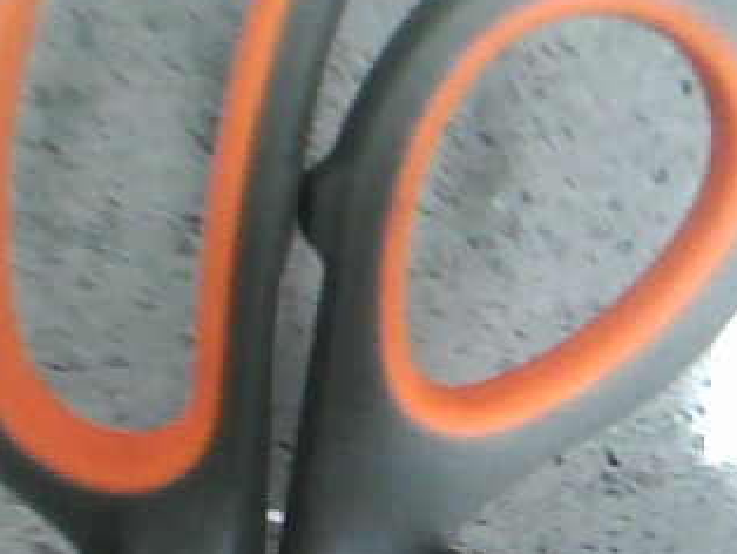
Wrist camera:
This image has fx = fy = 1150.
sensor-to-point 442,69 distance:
10.4 cm
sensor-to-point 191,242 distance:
20.4 cm
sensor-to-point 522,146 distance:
19.7 cm
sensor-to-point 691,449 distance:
19.5 cm
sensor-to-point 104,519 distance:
10.6 cm
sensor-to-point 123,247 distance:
20.6 cm
